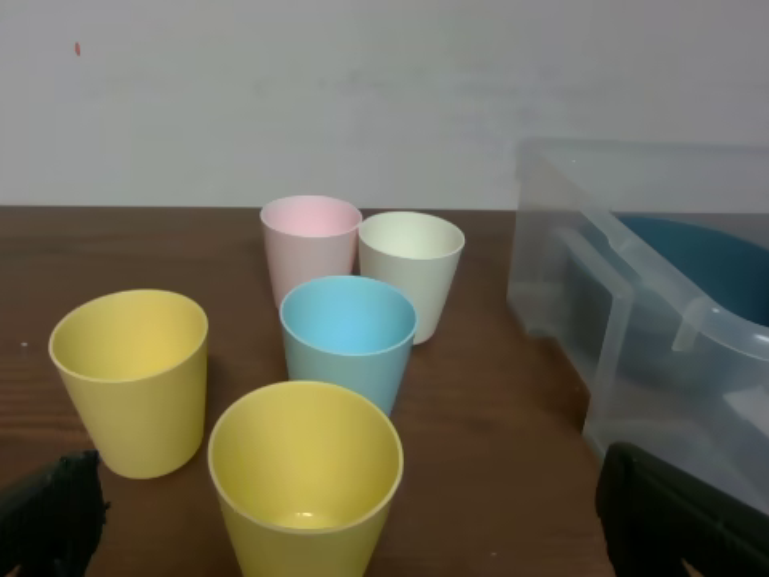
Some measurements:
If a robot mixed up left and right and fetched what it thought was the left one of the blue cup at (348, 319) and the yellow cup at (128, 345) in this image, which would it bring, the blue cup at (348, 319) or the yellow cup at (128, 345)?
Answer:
The blue cup.
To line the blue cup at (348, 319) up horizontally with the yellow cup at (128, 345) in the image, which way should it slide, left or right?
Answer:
Left.
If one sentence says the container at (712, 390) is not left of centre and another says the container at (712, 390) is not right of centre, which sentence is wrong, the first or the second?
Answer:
The second.
